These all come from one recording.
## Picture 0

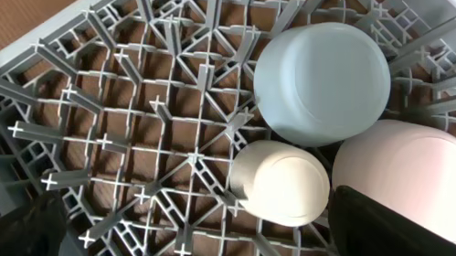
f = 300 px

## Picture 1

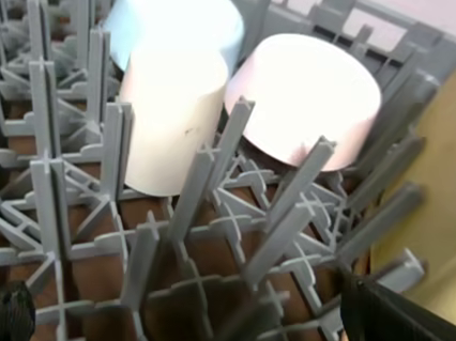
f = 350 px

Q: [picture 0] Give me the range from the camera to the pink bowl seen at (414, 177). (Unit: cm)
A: 23.4 cm.
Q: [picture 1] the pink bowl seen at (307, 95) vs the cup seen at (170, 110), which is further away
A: The pink bowl.
